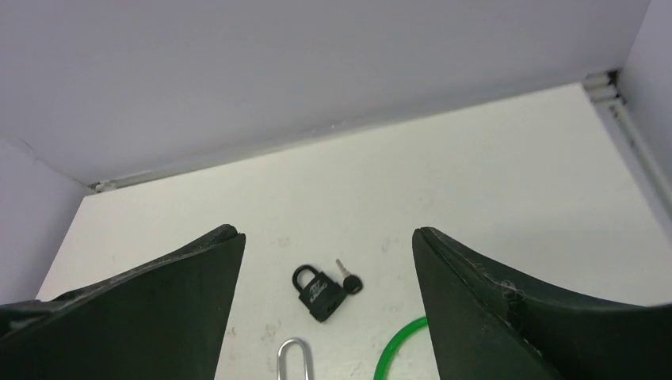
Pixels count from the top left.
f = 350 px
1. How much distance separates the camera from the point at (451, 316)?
10.5 cm
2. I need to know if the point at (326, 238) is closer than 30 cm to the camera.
no
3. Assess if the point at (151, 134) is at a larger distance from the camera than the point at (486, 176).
yes
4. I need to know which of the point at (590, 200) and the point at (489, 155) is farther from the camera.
the point at (489, 155)
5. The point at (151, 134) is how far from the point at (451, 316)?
76.3 cm
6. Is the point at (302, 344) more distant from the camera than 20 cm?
yes
